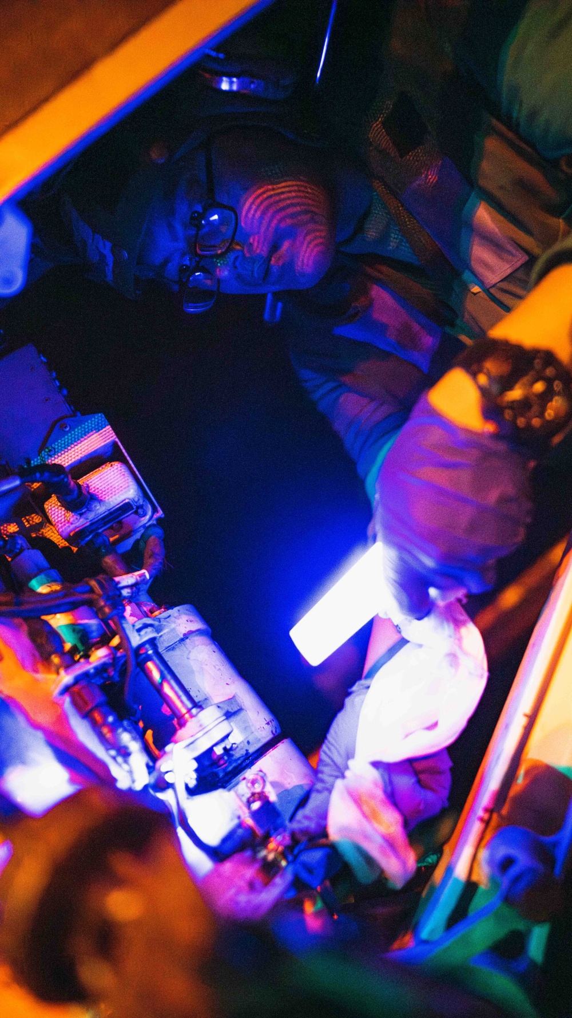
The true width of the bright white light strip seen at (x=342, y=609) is 0.040 metres.
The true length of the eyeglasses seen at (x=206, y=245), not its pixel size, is 0.126 metres.
